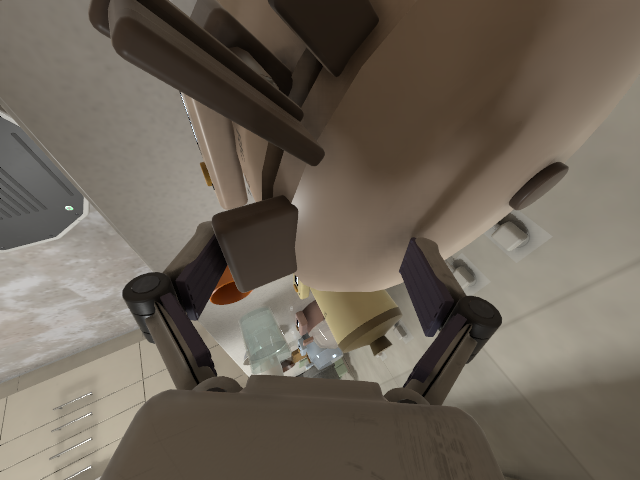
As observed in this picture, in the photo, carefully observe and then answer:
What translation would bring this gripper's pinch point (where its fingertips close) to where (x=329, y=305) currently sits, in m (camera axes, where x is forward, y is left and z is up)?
(0.359, -0.020, -0.128)

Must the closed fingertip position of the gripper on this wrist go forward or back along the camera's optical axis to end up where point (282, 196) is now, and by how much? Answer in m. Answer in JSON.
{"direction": "back", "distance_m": 0.026}

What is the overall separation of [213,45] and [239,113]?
2.0cm

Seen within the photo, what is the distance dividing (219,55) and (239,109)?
0.73 inches

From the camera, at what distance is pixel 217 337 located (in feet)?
2.153

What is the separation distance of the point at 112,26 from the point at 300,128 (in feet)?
0.133

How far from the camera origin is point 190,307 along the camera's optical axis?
0.329 ft

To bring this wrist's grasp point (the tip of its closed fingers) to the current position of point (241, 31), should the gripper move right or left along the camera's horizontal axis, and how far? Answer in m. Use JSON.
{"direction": "left", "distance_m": 0.024}

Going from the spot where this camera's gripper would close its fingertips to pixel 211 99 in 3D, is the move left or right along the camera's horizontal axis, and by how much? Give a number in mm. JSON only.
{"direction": "left", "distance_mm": 19}

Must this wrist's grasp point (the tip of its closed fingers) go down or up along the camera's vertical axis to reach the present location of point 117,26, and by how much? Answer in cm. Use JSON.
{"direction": "up", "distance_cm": 3.4}

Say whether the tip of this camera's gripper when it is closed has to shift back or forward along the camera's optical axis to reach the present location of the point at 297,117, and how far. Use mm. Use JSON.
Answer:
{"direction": "back", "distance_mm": 59}

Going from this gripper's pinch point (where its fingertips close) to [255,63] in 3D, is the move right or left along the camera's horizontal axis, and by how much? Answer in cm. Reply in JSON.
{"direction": "left", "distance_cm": 1.9}

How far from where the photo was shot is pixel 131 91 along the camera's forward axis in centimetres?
20.5

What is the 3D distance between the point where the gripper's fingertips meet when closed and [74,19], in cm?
22.4

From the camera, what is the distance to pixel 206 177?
0.197m

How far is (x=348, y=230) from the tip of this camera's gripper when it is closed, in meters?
0.027

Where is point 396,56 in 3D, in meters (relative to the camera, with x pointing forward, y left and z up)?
(0.076, -0.024, 0.056)

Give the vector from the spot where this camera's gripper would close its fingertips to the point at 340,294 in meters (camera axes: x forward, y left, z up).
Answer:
(0.349, -0.042, -0.104)

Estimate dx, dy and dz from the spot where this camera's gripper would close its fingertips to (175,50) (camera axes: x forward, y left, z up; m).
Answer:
(-0.097, 0.022, 0.034)

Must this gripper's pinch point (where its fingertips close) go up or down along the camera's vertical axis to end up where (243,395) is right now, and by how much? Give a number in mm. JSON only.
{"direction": "down", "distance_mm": 29}
